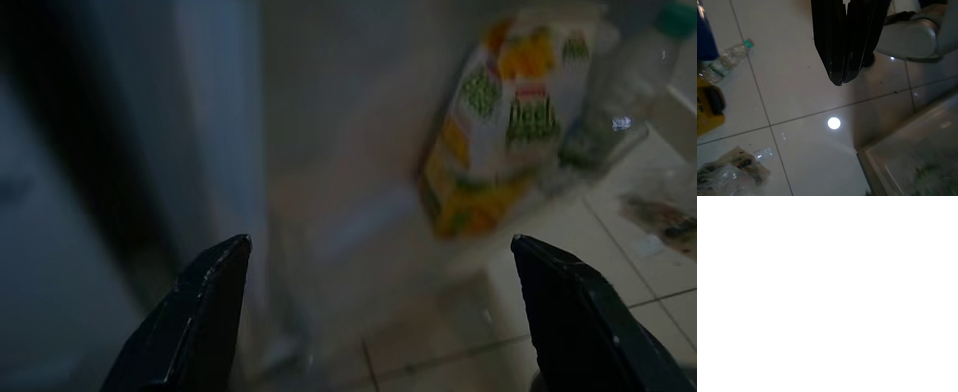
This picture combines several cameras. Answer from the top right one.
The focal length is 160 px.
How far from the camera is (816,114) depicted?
0.620 metres

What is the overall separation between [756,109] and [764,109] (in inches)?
1.18

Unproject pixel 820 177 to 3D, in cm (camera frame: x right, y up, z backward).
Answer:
(-2.8, -30.8, -64.8)

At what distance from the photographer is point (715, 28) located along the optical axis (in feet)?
1.828

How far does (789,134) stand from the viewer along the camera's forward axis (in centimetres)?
62.5

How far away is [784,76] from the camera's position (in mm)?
594

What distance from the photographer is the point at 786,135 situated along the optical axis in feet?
2.048

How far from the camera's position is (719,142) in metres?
0.611

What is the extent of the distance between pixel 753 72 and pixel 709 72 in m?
0.132

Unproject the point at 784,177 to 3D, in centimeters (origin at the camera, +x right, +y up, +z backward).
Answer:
(-17.5, -30.7, -64.5)

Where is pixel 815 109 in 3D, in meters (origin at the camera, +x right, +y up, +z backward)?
(-0.048, -0.033, -0.618)

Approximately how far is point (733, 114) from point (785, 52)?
0.301 m

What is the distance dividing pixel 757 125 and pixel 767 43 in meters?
0.303

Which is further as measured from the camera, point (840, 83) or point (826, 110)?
point (826, 110)

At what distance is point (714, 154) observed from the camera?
2.023ft

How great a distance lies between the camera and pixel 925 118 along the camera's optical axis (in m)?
0.592

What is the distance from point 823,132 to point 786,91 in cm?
21.3

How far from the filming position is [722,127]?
23.88 inches

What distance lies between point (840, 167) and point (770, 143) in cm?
29.0
